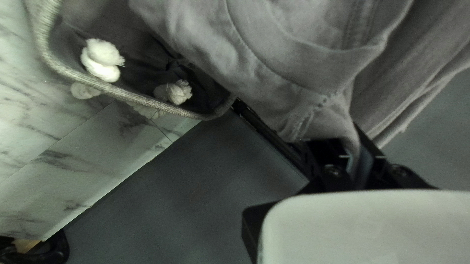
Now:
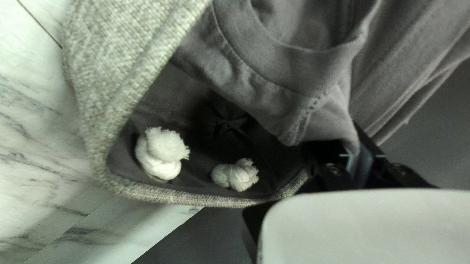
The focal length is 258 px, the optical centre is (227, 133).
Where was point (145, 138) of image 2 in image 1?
[86, 46]
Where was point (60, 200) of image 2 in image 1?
[33, 121]
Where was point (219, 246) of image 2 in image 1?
[183, 178]
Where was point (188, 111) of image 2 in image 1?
[139, 47]
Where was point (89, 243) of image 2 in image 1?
[64, 167]
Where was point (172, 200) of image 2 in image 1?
[107, 89]
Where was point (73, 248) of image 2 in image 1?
[50, 170]
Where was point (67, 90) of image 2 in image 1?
[27, 17]
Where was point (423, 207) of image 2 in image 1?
on the gripper
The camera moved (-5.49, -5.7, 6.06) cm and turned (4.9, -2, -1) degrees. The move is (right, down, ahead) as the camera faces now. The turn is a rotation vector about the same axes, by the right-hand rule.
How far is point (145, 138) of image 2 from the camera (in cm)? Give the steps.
Match in image 1: (86, 46)
Lens distortion: small
With the camera's turn undone = (86, 46) rotated by (-4.9, 2, 1) degrees = (102, 69)
Parallax in y = 69 - 138 = -69 px
Pixels from centre = 69 - 133 = -64 px
Depth = (focal length * move down - pixels from centre * move ahead) / parallax = (258 * (-5.7) - (-64) * 6.06) / (-69) = (-1470.6 - (-387.84)) / (-69) = -1082.76 / (-69) = 15.7 cm
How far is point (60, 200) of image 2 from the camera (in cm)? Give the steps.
Match in image 1: (33, 121)
Lens distortion: small
With the camera's turn undone = (33, 121) rotated by (-4.9, 2, 1) degrees = (47, 140)
Parallax in y = 140 - 200 = -60 px
Pixels from centre = 140 - 133 = 7 px
Depth = (focal length * move down - pixels from centre * move ahead) / parallax = (258 * (-5.7) - 7 * 6.06) / (-60) = (-1470.6 - 42.42) / (-60) = -1513.02 / (-60) = 25.2 cm
